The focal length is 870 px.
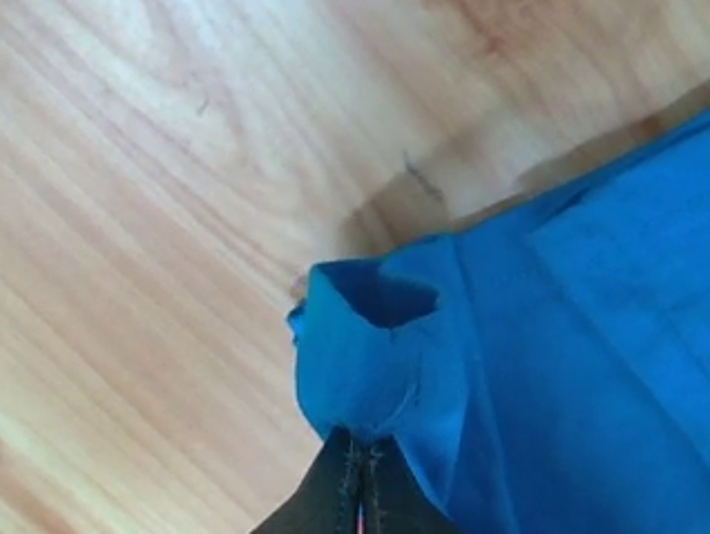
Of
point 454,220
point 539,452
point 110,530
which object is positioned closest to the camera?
point 454,220

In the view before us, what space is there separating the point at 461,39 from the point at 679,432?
105 millimetres

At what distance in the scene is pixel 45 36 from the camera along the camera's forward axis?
0.18 m

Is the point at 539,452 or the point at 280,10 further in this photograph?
the point at 539,452

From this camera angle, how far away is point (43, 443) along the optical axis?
0.23m

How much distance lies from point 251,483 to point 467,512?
0.189 ft

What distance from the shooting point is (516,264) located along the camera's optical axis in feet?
0.62

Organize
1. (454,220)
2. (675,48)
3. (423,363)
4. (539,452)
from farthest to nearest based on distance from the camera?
(539,452) > (454,220) > (675,48) > (423,363)

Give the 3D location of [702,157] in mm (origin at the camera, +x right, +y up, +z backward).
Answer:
(69, 21, -172)

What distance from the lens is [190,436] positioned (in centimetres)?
22.3

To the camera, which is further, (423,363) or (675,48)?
(675,48)

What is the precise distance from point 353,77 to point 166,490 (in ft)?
0.40

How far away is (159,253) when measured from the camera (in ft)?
0.66

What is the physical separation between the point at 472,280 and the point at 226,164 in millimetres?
59

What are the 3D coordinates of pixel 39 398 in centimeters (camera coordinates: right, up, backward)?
(-8.1, -3.4, -22.2)

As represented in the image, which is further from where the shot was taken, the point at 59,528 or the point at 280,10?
the point at 59,528

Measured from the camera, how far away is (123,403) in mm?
220

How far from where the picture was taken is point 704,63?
170mm

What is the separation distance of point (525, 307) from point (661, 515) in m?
0.07

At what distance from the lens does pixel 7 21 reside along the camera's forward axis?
7.13 inches

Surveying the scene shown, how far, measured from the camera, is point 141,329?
0.688 ft

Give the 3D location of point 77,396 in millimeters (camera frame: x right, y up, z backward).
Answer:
(-71, -33, -220)

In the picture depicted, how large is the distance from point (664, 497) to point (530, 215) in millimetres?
83
